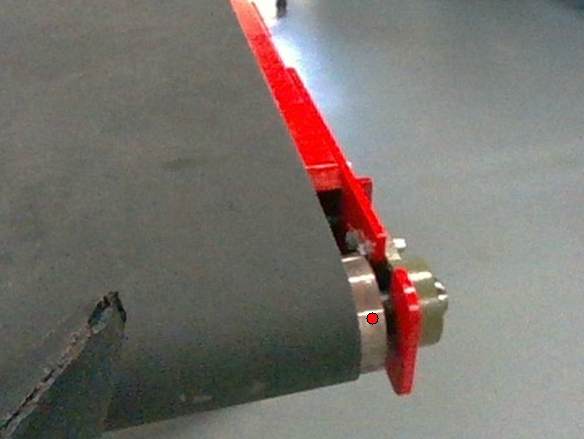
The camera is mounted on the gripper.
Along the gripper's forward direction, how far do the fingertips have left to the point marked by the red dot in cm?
Only counting the approach direction, the point marked by the red dot is forward of the fingertip plane by 25.4 cm.
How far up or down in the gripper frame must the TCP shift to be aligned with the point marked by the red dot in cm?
On the wrist cam picture, the point marked by the red dot is away from where the fingers aim, vertically, by 23.9 cm down.
